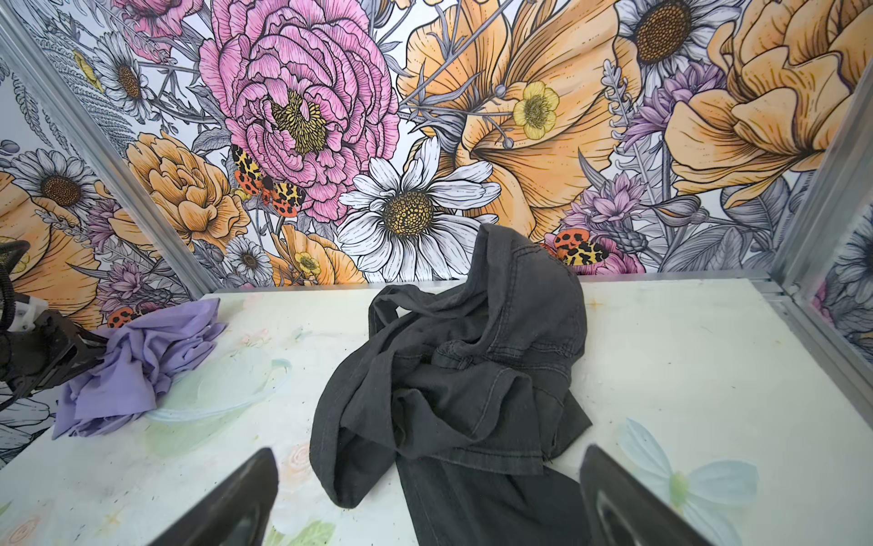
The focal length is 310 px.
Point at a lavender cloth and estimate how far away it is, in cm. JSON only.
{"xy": [162, 344], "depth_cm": 55.7}
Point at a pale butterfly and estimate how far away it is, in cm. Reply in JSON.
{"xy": [716, 486], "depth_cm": 27.0}
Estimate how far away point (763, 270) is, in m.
0.459
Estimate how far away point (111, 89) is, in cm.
57.2
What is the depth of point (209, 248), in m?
0.766
